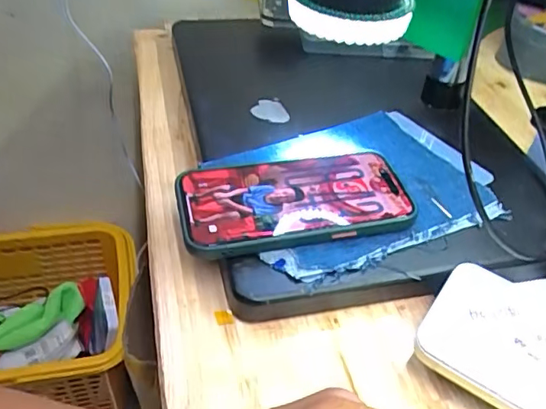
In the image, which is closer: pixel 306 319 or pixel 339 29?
pixel 339 29

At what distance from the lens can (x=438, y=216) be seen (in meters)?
0.342

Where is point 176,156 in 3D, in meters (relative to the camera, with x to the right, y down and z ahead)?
(-0.078, -0.039, 0.429)

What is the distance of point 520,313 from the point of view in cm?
28.8

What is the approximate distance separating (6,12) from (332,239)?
1.436 ft

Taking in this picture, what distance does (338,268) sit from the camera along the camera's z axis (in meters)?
0.308

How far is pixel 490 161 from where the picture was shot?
0.394 m

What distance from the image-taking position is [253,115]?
426 mm

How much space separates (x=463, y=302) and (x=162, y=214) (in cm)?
20.3

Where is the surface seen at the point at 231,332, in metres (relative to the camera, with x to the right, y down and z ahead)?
(-0.023, 0.073, 0.300)

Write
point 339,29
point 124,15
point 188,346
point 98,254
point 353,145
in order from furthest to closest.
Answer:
point 98,254 > point 124,15 > point 353,145 > point 188,346 > point 339,29

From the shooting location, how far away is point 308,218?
323 mm

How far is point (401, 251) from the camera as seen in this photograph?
1.065 feet

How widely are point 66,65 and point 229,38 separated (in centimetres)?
20.4

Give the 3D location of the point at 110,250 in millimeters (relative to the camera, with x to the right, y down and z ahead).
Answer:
(-256, 73, 841)

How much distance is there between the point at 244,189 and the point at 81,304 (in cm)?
58.4

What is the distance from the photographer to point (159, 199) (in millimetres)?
371

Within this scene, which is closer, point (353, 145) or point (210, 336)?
point (210, 336)

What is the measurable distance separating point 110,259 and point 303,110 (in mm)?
459

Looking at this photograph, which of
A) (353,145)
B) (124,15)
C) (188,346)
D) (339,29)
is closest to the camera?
(339,29)

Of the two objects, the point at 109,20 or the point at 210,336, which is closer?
the point at 210,336

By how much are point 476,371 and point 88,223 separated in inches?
25.77

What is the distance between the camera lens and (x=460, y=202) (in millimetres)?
352
